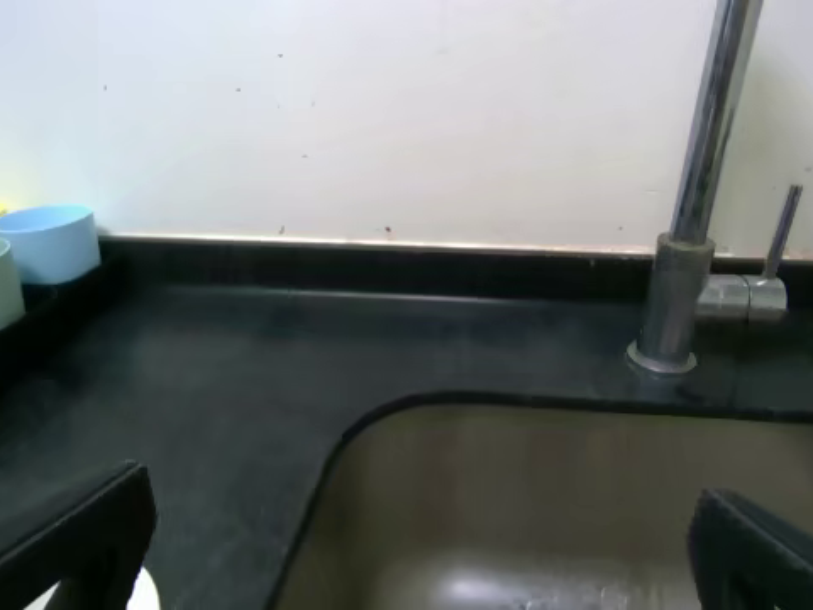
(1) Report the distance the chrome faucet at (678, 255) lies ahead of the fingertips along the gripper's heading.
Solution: 10.7 inches more.
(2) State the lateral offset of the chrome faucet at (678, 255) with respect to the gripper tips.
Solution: From here, 6.5 inches to the right.
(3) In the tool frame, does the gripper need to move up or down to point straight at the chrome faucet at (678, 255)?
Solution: It's down in the gripper's frame.
